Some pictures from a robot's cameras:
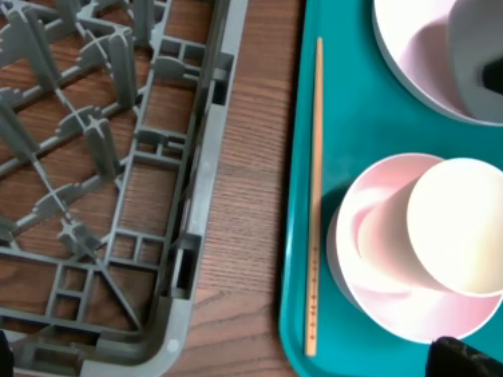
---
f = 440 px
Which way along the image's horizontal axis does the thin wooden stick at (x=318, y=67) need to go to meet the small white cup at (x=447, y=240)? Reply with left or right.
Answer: right
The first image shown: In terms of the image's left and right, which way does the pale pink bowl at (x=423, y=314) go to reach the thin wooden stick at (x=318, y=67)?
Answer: left
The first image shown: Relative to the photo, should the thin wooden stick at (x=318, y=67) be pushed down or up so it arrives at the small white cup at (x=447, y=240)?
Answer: down
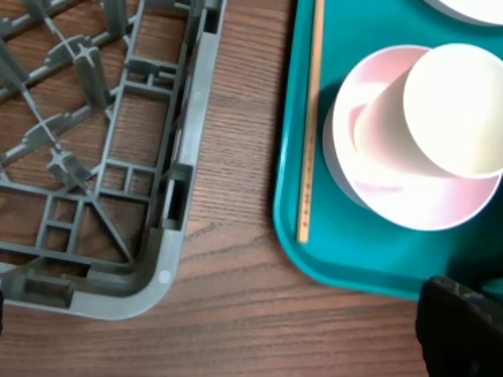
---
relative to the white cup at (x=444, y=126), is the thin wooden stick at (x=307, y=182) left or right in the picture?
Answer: left
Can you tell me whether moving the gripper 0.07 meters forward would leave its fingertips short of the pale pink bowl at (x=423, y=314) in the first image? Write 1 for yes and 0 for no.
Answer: 1
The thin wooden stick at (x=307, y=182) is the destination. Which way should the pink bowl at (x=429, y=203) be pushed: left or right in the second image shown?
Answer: left
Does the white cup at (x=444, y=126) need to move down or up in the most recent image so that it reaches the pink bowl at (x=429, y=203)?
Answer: down
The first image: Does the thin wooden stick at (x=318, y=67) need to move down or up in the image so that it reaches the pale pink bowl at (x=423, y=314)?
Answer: down
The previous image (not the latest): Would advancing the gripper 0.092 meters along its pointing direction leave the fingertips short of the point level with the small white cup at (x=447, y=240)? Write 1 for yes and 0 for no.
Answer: 1
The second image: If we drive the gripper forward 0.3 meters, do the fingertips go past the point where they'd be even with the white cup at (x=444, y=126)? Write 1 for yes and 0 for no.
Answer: 1
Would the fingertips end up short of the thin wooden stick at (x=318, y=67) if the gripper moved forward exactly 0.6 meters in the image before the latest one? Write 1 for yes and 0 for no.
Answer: 0
